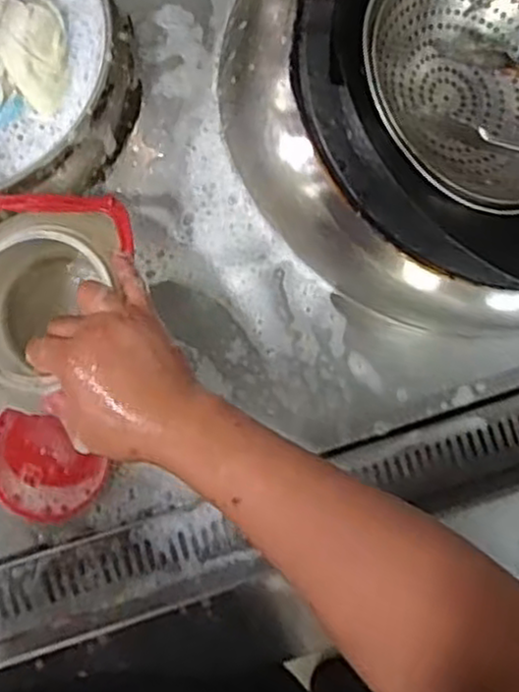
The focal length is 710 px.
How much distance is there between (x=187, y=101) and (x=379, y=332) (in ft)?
1.10

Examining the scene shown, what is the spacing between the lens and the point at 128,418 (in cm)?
51.6

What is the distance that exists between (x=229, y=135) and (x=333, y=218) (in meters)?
0.15

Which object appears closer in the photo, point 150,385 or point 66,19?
point 150,385

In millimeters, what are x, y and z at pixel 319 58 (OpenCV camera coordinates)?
(60, -282, 674)

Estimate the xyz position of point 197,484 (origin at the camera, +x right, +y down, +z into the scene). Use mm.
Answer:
(-45, 85, 505)

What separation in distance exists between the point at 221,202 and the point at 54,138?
0.22 metres

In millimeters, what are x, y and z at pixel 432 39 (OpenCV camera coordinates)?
(171, -306, 698)

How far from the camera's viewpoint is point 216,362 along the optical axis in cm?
80.1

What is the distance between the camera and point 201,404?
52.9cm

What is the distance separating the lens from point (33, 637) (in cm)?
76.9

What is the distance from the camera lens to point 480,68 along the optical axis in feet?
2.37

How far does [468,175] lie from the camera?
68.9 cm

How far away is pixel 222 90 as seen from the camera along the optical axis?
77.5 centimetres

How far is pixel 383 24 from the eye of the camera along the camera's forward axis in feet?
2.13

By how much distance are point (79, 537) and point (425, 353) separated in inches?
16.48

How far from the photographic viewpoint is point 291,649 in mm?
768

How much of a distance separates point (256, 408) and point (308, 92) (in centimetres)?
33.7

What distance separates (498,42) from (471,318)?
0.977 ft
